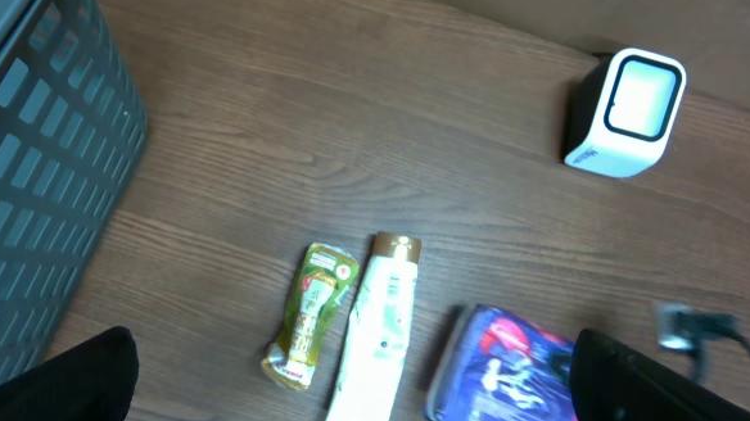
Relative to the TCP, is the slatted grey basket at (12, 139) off to the right?

No

Still short of the slatted grey basket at (12, 139) after the jaws advance 10cm straight ahead?

Yes

